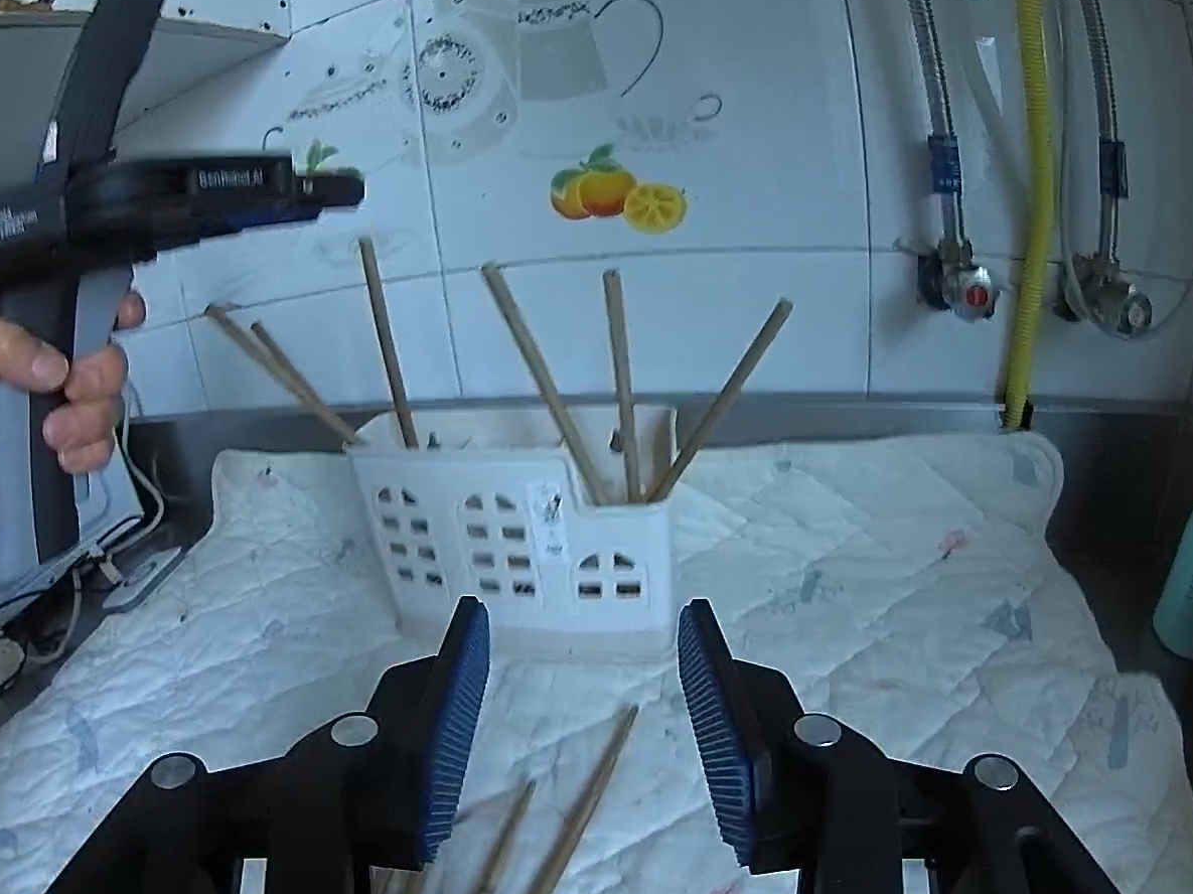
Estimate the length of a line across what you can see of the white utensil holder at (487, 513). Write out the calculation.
Actual span ≈ 15.4 cm
Opposite edges: (507, 409), (517, 650)
Apparent span = sqrt((517 - 507)^2 + (650 - 409)^2) = 241 px
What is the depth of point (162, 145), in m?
0.49
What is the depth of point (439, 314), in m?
0.50
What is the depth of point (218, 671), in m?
0.38
